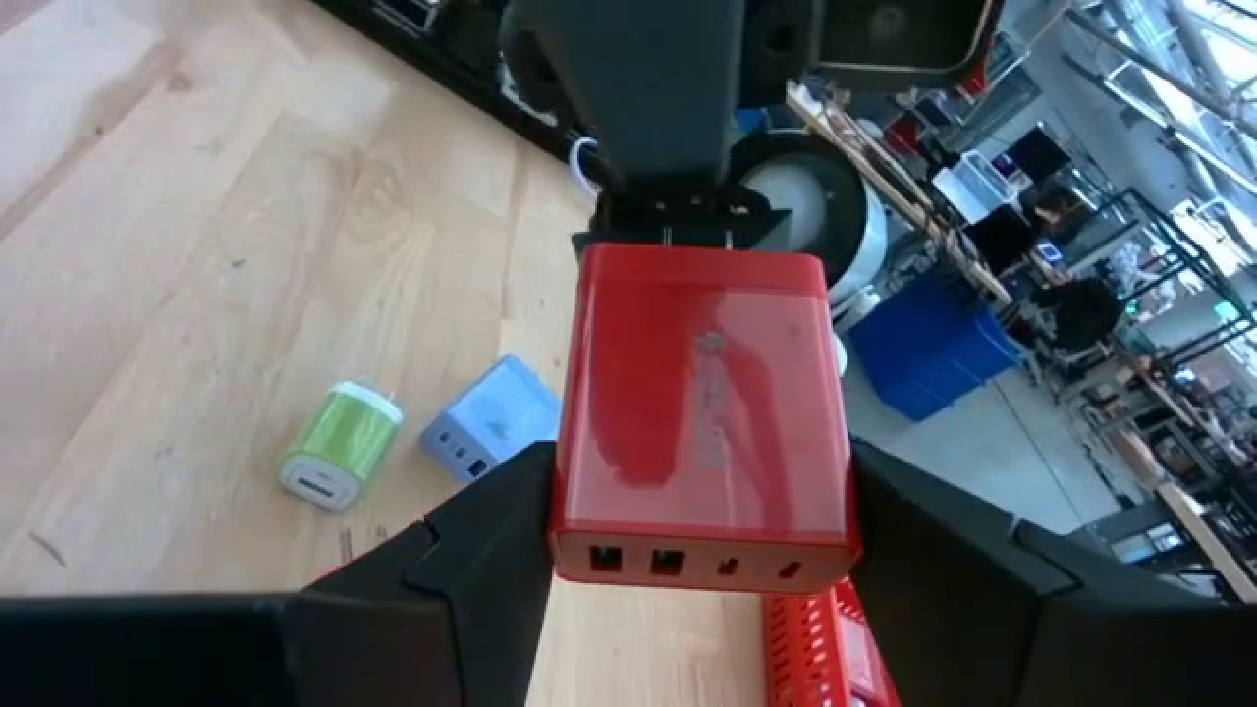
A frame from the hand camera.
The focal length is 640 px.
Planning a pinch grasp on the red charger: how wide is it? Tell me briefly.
From the image, the width of the red charger is estimated at 4.2 cm.
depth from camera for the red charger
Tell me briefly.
The red charger sits 8.6 cm from the camera.
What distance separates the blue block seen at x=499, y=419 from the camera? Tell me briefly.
The estimated depth of the blue block seen at x=499, y=419 from the camera is 26.8 cm.
